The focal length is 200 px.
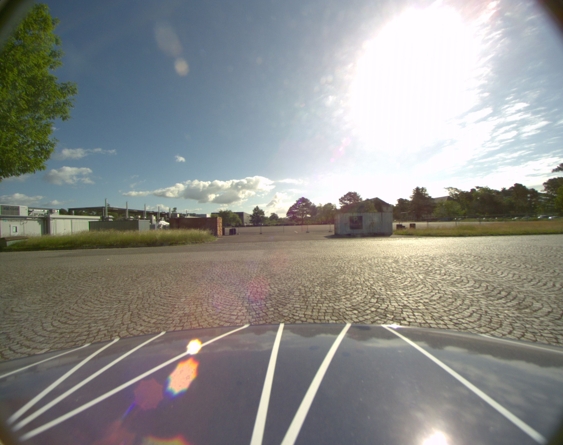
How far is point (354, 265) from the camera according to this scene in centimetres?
744

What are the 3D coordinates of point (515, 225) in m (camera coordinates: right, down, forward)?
(26.55, 0.11, 22.54)

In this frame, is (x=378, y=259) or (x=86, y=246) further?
(x=86, y=246)

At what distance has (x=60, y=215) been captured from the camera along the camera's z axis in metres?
36.3

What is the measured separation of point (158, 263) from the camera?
357 inches

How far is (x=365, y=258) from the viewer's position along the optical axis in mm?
8726

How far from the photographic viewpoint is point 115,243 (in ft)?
58.0

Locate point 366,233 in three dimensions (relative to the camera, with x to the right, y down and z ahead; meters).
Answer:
(9.52, 1.05, 22.54)

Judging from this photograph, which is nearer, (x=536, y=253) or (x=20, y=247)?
(x=536, y=253)

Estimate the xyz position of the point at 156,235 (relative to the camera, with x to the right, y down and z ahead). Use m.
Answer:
(-11.80, 1.00, 18.45)

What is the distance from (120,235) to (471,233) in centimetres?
3395

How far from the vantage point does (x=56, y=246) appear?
17.5 metres

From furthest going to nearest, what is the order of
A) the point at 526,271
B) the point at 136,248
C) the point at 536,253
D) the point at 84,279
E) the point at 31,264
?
the point at 136,248, the point at 31,264, the point at 536,253, the point at 84,279, the point at 526,271

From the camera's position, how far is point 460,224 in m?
22.9

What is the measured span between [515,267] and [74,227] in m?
58.5

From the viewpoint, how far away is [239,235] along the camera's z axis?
27360 millimetres

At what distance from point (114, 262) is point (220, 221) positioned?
1667 cm

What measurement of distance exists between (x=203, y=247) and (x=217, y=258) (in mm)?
6347

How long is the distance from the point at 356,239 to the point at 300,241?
523 cm

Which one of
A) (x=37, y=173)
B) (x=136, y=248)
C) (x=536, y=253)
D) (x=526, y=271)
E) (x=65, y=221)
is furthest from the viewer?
(x=65, y=221)

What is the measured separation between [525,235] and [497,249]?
46.0 feet

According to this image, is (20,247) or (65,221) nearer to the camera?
(20,247)

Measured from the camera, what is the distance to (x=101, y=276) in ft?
23.2
